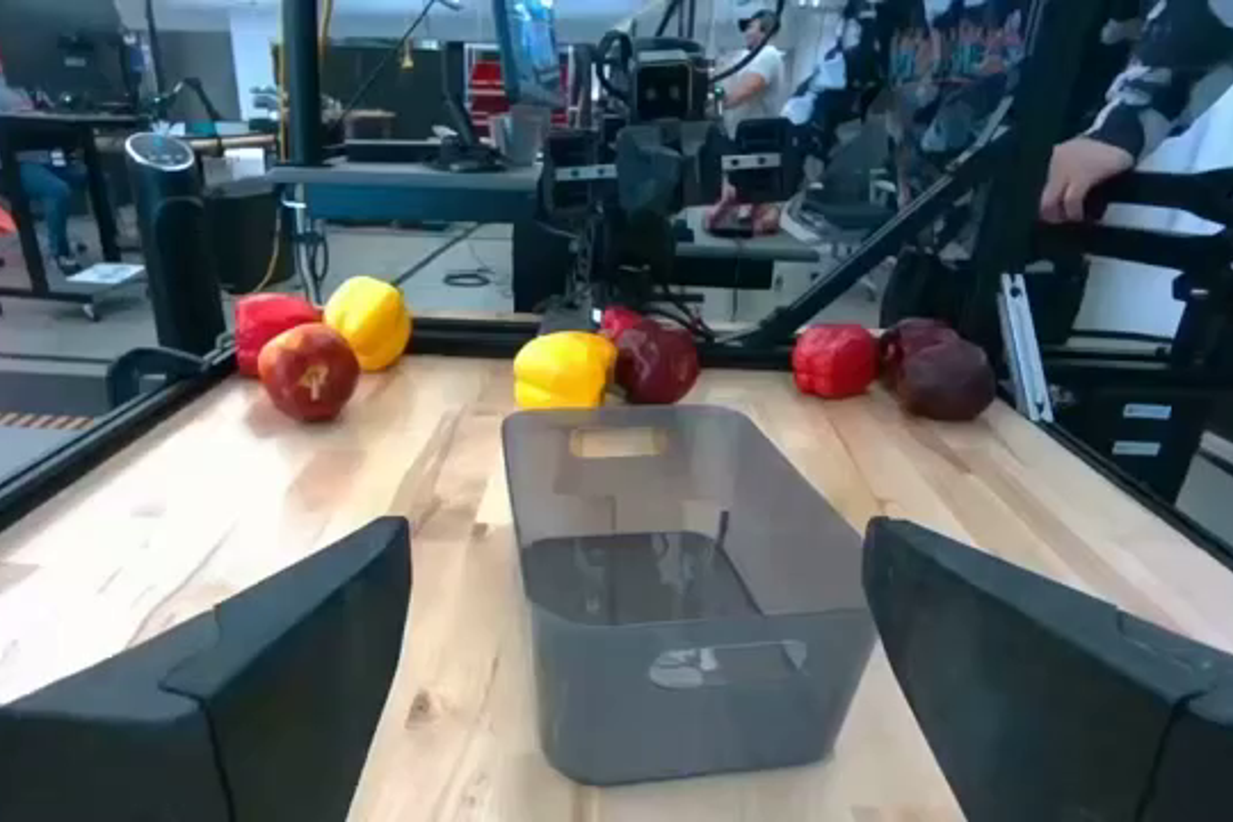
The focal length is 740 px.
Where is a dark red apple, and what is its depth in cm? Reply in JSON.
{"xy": [656, 366], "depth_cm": 62.1}
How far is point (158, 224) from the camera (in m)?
1.512
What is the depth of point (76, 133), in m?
3.954
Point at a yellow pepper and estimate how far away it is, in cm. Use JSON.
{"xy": [368, 318], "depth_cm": 69.0}
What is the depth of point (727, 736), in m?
0.278
